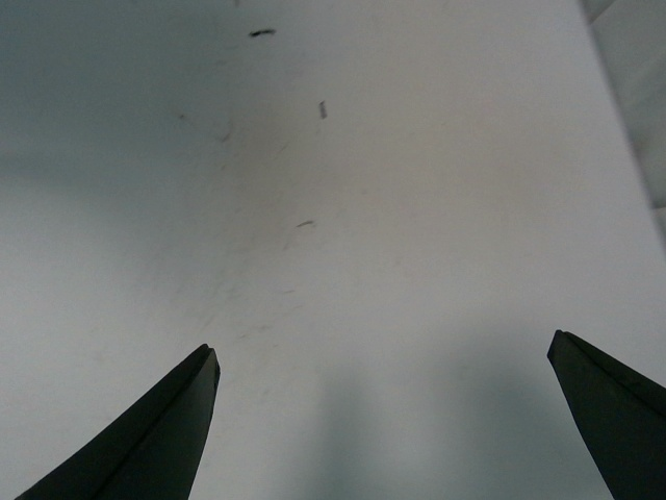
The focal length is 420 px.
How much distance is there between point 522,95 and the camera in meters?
0.292

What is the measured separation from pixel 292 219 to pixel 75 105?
12.3 centimetres

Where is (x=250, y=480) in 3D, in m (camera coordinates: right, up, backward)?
(-0.039, -0.107, -0.195)

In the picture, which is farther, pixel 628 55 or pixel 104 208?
pixel 628 55

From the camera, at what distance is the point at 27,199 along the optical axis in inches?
7.61

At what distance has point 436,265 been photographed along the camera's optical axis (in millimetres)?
244

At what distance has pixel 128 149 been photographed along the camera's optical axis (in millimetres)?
210

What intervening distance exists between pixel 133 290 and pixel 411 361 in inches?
5.83

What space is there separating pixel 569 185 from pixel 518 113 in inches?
2.44

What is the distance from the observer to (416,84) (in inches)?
10.58

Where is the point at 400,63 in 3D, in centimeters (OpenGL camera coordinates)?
(4.3, 12.5, -26.9)

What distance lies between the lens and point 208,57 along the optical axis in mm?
234

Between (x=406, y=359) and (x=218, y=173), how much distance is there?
143 mm

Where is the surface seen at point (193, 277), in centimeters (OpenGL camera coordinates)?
(-7.0, -1.1, -20.6)

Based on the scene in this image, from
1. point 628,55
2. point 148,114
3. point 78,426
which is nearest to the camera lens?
point 78,426

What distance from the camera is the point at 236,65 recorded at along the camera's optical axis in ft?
0.779

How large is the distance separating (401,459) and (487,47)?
0.277 metres

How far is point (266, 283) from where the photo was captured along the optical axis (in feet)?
0.705

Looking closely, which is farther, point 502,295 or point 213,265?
point 502,295

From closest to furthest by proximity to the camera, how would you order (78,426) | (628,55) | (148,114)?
1. (78,426)
2. (148,114)
3. (628,55)

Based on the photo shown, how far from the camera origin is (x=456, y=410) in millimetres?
229

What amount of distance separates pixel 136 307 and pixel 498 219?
0.216m

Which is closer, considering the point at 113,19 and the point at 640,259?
the point at 113,19
